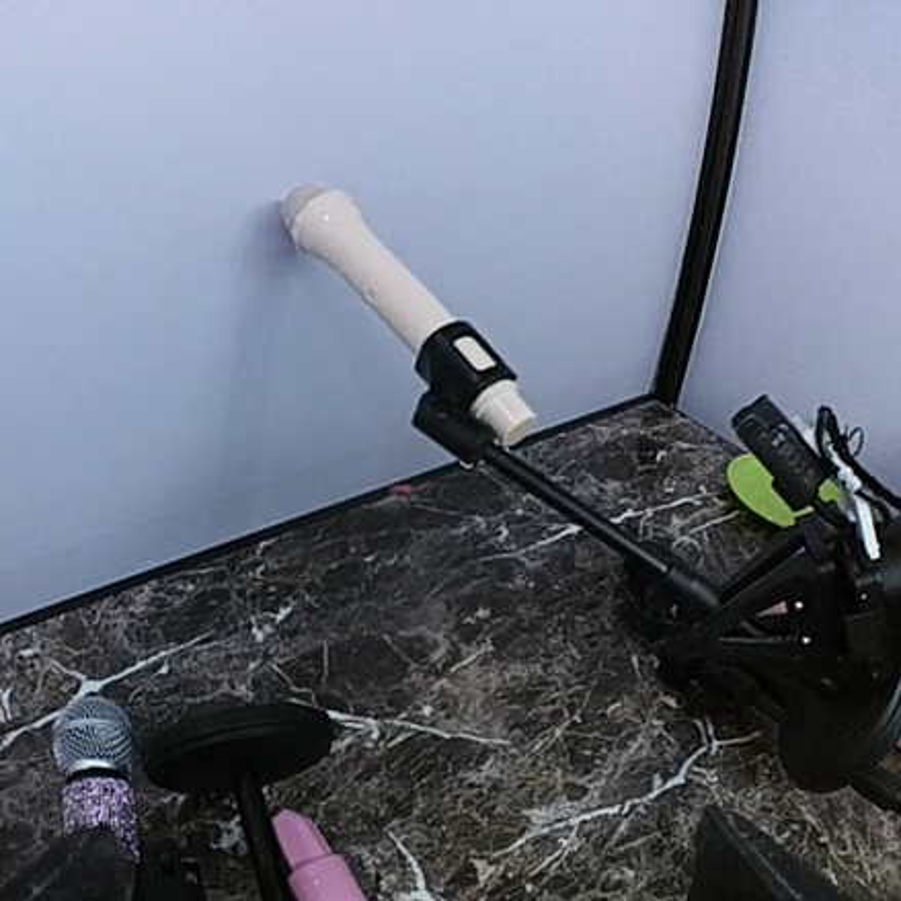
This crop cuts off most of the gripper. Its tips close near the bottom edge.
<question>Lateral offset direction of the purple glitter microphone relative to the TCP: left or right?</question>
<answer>left</answer>
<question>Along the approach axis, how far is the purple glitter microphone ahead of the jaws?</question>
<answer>20.4 centimeters</answer>
